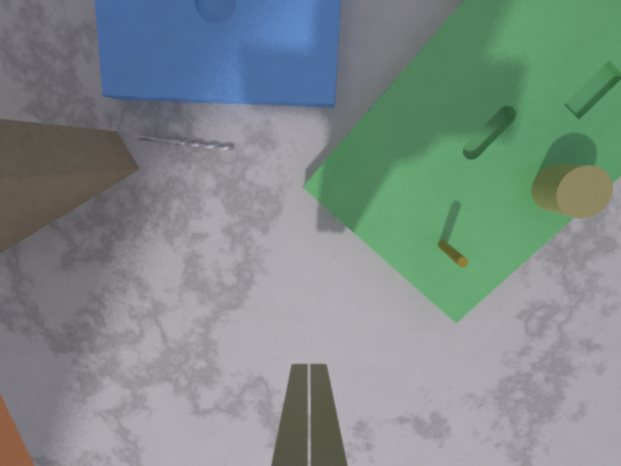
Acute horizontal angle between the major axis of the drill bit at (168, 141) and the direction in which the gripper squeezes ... 6°
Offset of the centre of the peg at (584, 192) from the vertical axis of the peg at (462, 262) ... 62 mm
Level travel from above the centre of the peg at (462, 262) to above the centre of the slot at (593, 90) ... 100 mm
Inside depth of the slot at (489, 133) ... 6 mm
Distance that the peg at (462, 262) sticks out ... 31 mm
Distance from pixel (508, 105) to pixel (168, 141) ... 179 mm
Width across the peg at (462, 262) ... 5 mm
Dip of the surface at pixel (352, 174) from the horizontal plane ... 0°
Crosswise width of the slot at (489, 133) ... 9 mm
